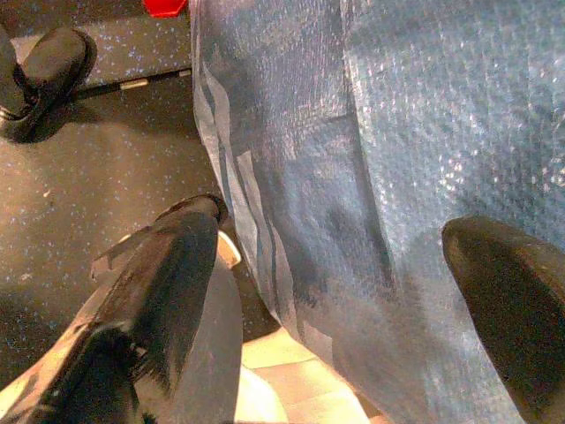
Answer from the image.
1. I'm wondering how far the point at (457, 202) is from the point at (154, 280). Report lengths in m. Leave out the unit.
0.097
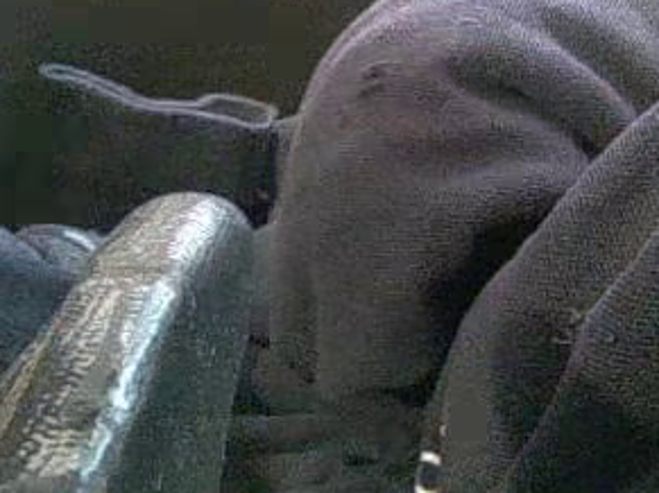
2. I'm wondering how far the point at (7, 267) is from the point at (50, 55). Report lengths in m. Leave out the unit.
0.063
